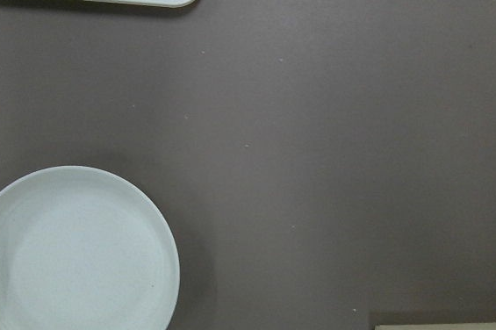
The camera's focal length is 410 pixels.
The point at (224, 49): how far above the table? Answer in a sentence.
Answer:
Measured up from the table, the point at (224, 49) is at 0.0 in.
